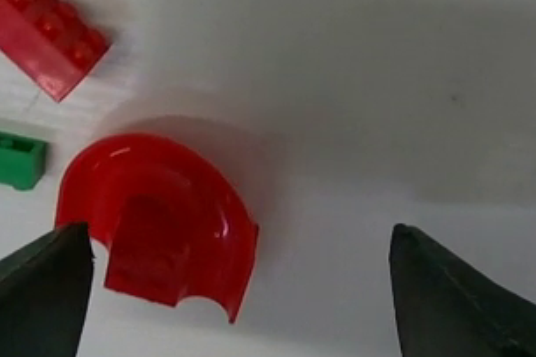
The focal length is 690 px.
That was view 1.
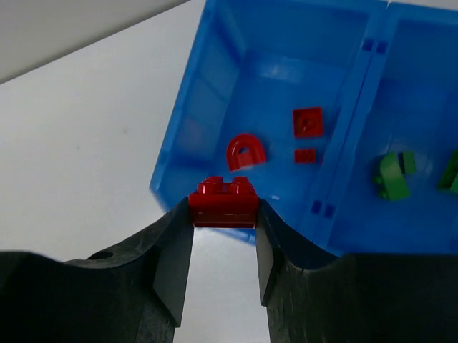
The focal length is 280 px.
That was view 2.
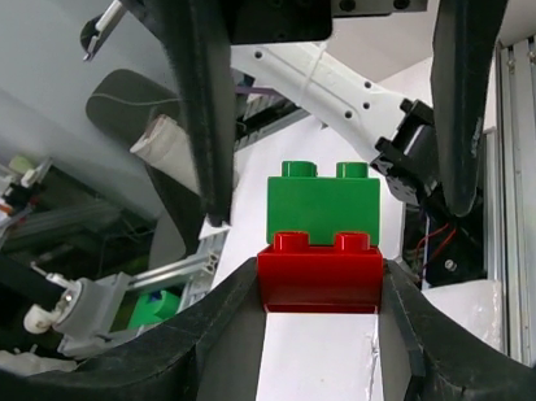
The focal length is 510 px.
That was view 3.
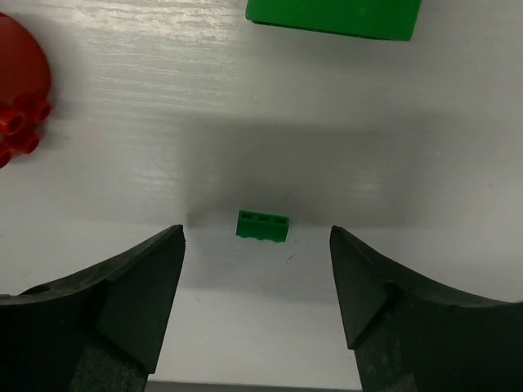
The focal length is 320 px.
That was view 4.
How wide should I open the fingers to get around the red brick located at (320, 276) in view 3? 1.7 cm
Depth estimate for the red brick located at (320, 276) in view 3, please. Looks like 12.9 cm.
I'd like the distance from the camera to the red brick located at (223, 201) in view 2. Around 12.7 cm.
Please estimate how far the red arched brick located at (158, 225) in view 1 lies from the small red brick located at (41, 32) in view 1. roughly 4.8 cm
